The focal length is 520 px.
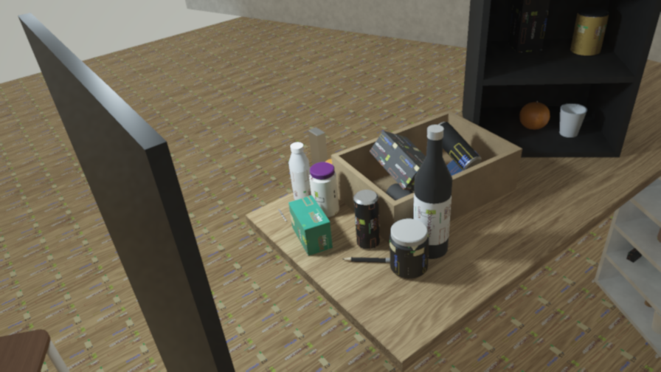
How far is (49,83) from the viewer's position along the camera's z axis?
86.1cm

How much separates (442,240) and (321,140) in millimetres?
1922

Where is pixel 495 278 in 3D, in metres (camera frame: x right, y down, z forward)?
(0.339, 0.191, 1.062)

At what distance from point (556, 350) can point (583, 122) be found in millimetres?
882

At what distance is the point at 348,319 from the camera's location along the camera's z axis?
1034 millimetres

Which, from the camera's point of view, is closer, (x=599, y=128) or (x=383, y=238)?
(x=383, y=238)

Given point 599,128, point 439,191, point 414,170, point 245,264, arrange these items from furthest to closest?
point 245,264 > point 599,128 > point 414,170 > point 439,191

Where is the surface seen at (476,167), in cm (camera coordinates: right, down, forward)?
(33.7, -4.3, 118.8)

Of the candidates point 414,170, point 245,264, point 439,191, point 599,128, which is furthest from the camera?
point 245,264

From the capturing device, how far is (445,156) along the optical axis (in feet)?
4.773

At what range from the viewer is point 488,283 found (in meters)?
1.053

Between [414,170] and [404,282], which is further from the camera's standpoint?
[414,170]

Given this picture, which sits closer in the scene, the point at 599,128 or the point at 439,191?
the point at 439,191

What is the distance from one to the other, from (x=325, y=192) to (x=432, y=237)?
0.915 feet

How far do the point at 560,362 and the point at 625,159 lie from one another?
0.855m

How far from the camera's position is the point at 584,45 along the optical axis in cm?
136.1

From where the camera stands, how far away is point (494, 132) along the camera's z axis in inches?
59.65

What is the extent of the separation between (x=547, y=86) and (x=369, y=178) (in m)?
0.665

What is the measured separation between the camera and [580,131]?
1.481m

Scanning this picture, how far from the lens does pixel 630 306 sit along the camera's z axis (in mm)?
2016

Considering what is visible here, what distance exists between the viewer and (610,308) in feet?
6.681

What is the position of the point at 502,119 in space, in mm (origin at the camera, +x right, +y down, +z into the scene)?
(526, -204, 1577)

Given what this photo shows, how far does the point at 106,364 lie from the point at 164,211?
1815 mm
